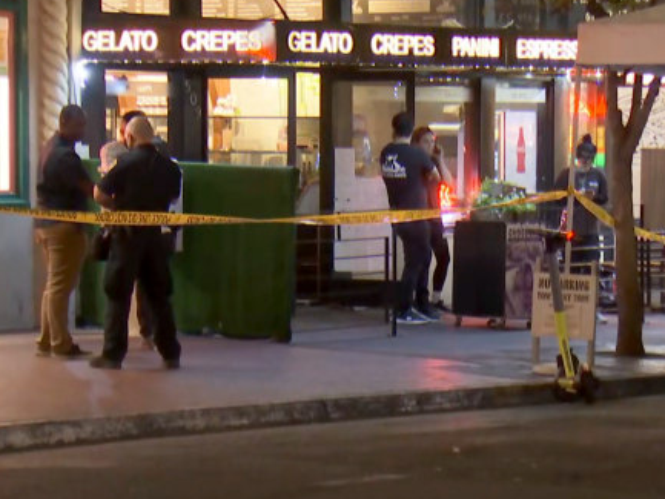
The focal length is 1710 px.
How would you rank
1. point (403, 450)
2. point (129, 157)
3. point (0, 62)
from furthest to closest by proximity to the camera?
1. point (0, 62)
2. point (129, 157)
3. point (403, 450)

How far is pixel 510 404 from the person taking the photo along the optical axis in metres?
12.7

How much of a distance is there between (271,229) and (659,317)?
17.3 feet

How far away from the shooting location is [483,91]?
66.7ft

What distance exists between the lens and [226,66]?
1843 cm

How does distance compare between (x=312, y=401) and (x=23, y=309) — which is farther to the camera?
(x=23, y=309)

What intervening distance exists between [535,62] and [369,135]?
2.33 meters

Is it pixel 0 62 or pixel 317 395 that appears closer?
pixel 317 395

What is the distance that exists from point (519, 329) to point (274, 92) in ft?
14.1

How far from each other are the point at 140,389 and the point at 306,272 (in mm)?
6206

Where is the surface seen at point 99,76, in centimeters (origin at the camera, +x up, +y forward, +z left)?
(177, 1756, 238)

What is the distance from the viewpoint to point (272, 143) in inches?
752

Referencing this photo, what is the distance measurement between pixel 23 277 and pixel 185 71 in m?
3.73

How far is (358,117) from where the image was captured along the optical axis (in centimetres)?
1938

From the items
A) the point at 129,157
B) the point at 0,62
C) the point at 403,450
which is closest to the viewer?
the point at 403,450

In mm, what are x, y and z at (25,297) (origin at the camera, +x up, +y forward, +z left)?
(-432, 15680, 2788)

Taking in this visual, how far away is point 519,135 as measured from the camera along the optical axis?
21022 millimetres

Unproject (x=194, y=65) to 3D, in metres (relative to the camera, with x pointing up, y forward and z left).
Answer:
(1.98, 18.37, 1.48)

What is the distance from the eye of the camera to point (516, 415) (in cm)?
1218

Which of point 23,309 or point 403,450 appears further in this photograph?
point 23,309

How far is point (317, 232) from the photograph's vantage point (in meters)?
17.9

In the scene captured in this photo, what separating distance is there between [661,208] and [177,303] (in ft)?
29.9

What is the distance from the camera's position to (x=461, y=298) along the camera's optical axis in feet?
53.9
